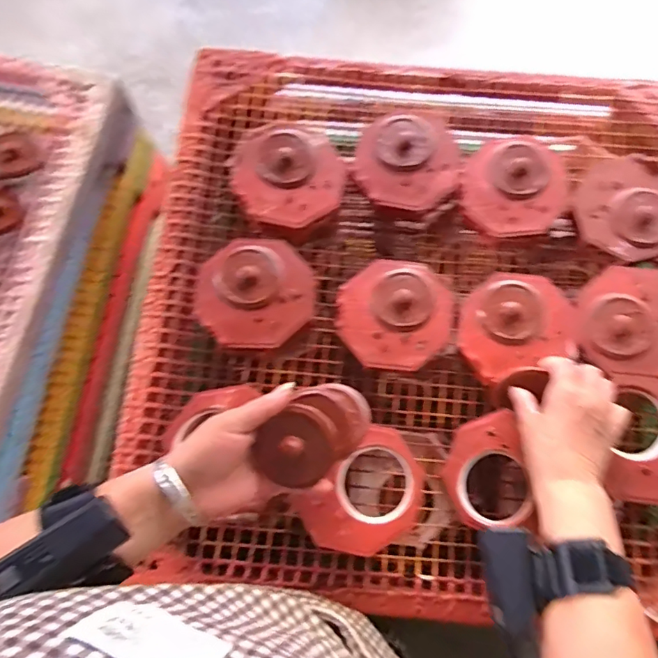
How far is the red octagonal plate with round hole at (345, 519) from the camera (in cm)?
47.0
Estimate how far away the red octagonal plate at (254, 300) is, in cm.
50.9
